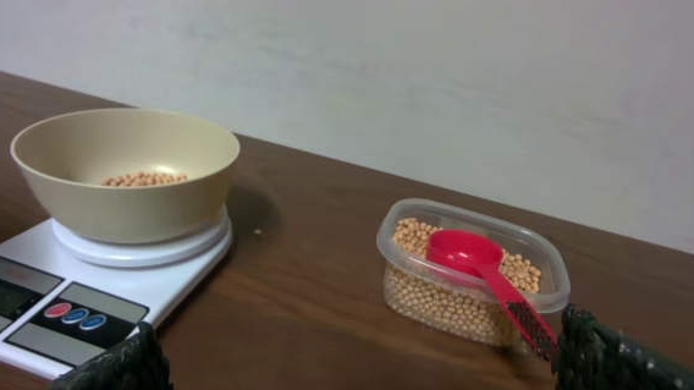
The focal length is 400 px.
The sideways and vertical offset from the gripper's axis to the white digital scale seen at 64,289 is 0.211 m to the left and 0.095 m down.
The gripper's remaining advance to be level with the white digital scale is 0.166 m.
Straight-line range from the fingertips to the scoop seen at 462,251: 0.280 m.
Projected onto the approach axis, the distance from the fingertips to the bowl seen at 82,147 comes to 0.283 m.
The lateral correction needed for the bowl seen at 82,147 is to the left.
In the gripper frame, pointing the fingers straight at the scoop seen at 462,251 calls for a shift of 0.098 m to the right and 0.104 m down.
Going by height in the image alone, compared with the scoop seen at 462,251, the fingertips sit lower.
